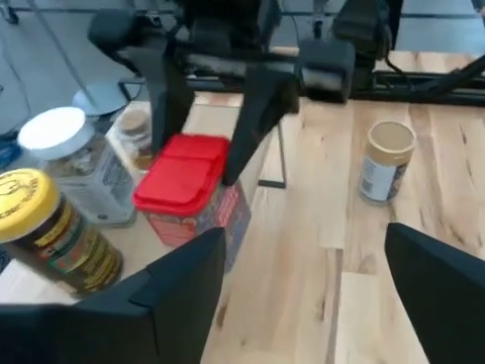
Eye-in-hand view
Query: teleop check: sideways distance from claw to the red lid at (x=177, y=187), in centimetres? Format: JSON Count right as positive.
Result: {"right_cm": -7.0}
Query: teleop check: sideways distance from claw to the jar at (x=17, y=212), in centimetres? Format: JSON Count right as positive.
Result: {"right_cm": -15.8}
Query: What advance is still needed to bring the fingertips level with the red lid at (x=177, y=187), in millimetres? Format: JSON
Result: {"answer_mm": 85}
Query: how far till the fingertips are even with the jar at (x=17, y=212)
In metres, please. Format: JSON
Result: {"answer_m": 0.071}
